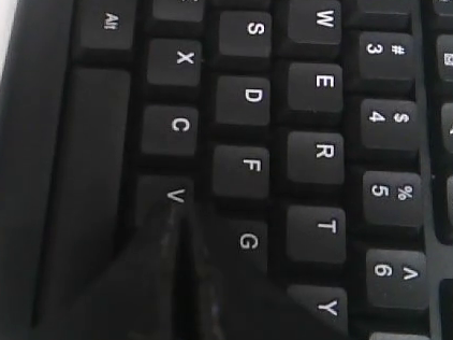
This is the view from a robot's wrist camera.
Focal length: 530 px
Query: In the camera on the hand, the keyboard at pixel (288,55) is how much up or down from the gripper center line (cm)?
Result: up by 3.9
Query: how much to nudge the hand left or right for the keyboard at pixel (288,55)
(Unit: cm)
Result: right by 3.0
